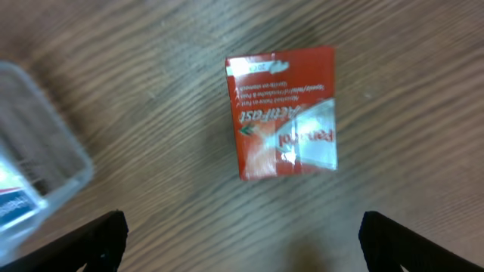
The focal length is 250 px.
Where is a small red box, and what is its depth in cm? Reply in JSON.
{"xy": [283, 113], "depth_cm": 16.3}
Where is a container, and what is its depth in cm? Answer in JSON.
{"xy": [45, 163], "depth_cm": 17.2}
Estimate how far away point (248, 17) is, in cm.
17.7
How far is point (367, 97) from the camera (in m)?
0.192
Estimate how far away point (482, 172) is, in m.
0.207
